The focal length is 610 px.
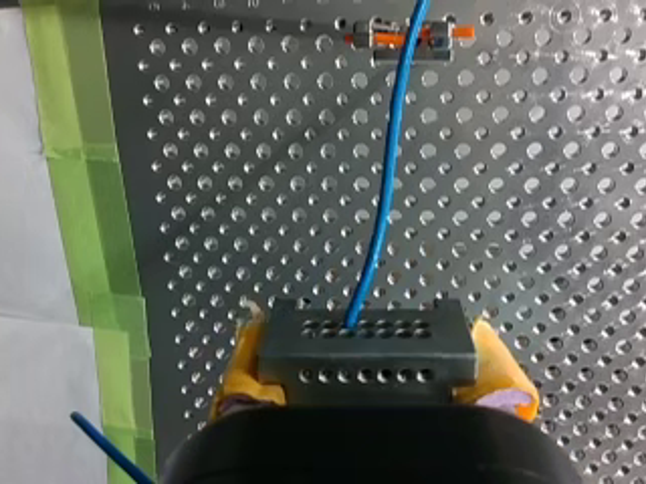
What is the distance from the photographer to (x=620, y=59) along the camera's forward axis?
319 mm

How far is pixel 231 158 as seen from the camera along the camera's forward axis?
1.245ft

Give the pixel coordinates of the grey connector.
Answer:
(370, 341)

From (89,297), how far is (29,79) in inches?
5.74

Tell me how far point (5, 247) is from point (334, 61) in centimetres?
26.2

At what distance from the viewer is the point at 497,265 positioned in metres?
0.36

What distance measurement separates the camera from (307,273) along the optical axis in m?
0.39

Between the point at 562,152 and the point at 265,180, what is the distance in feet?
0.58

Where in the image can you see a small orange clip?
[388, 39]

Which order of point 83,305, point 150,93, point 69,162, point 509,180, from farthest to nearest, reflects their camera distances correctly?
point 83,305 → point 69,162 → point 150,93 → point 509,180

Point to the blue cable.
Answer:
[384,182]

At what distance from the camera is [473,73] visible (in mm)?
337

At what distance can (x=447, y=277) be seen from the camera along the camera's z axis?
1.225ft

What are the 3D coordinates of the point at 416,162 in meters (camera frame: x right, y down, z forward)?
(0.055, -0.047, 0.357)

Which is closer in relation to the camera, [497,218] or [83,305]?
[497,218]

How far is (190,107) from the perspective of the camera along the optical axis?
0.38 m

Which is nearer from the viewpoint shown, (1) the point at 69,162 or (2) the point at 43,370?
(1) the point at 69,162

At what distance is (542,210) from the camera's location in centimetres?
35.0

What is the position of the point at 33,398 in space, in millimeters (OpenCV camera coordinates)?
(-218, 118, 471)

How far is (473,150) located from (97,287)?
267 mm
